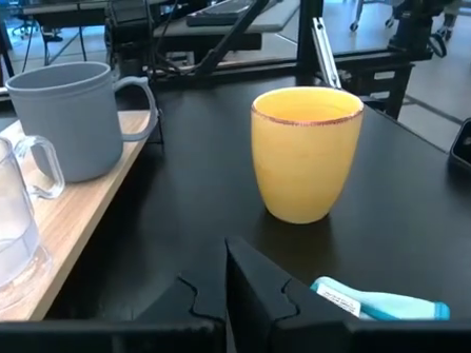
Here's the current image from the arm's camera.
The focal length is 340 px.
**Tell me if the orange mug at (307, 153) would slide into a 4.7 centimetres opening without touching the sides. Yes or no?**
no

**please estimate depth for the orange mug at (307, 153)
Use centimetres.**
26.0 centimetres

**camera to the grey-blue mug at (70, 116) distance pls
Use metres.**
0.275 metres

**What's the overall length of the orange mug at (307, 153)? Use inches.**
4.9 inches

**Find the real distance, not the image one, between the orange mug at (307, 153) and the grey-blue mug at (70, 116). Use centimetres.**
19.0 centimetres

